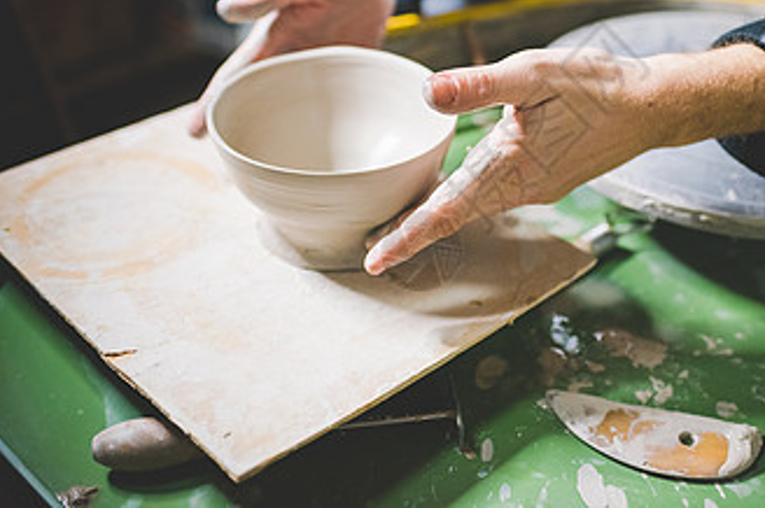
Edge to edge, the white clay bowl at (330,147) spans 14.1 cm.
The longest side of the metal tool at (658,436) is approximately 11.1 cm.
From the lens, the metal tool at (658,436) is about 56.6 cm away.
